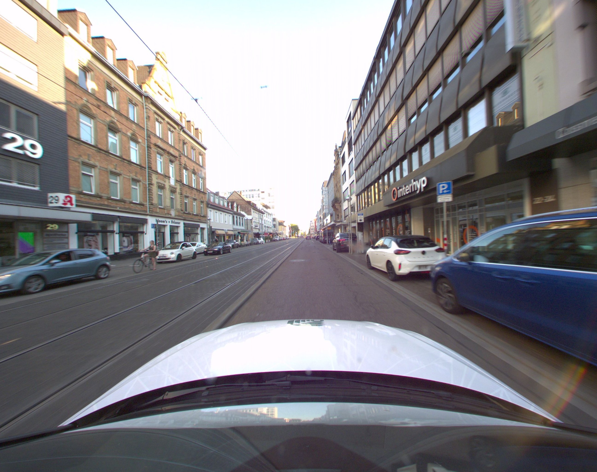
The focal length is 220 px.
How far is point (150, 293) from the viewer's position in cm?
614

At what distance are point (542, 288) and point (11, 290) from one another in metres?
12.6

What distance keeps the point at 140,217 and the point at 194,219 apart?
1065 cm

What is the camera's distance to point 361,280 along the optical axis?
743 cm

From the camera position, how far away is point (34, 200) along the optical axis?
13.4m

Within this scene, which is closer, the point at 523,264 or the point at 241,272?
the point at 523,264

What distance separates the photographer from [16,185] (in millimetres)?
12676

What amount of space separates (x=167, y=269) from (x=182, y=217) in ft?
64.6

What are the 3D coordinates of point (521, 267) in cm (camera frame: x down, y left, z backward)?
(40, -264, -270)

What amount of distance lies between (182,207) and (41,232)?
15.6 m

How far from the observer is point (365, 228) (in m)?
30.0

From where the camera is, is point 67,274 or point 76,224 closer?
point 67,274

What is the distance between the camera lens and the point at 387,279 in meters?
7.46

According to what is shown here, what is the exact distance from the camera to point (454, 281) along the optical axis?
3944 millimetres

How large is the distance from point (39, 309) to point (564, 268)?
30.2 ft

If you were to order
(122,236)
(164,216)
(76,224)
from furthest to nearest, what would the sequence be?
(164,216) > (122,236) > (76,224)

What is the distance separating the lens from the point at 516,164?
6.15 meters

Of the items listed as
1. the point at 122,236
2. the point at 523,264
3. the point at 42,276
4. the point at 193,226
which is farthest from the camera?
the point at 193,226

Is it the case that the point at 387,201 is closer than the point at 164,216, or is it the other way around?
the point at 387,201

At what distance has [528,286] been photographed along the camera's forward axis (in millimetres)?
2595

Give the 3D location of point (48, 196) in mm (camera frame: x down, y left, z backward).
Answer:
(-2380, 16064, -14118)

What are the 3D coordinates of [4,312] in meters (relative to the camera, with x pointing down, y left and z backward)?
(1.71, 6.65, -4.99)

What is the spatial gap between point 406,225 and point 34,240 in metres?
25.2
